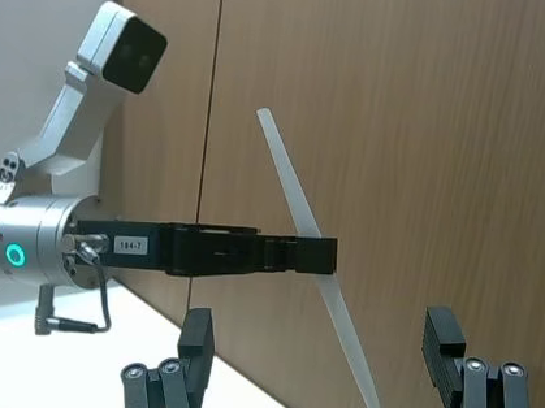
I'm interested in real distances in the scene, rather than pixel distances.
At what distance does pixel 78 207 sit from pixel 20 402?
15.78 inches

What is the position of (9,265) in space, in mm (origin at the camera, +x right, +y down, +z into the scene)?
(-151, 36, 297)

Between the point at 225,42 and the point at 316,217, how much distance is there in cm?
29.1

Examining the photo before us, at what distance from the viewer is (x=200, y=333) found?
161mm

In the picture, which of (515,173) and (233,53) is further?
(233,53)

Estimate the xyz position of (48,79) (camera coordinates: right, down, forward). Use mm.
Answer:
(-406, -225, 937)

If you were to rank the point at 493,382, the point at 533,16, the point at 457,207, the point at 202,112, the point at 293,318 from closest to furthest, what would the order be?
1. the point at 493,382
2. the point at 533,16
3. the point at 457,207
4. the point at 293,318
5. the point at 202,112

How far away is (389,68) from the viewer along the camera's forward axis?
0.504 metres

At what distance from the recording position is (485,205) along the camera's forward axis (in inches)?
17.00

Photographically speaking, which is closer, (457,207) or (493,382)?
(493,382)

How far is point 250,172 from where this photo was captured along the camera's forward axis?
2.218 ft

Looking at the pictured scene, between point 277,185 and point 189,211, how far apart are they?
21.0 cm

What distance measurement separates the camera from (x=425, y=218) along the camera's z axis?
0.477m

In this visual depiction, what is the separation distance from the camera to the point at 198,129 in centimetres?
76.6

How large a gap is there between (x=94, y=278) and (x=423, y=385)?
33.7 centimetres

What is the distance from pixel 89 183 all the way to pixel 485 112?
82.1 centimetres

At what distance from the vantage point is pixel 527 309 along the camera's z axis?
0.407m

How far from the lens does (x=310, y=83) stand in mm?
587

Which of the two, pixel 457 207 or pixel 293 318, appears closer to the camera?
pixel 457 207

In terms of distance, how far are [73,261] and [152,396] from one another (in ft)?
0.521

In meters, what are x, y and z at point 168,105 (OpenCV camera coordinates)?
(-0.168, -0.158, 0.832)

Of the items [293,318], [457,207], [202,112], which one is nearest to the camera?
[457,207]

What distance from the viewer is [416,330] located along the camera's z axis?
0.488 meters
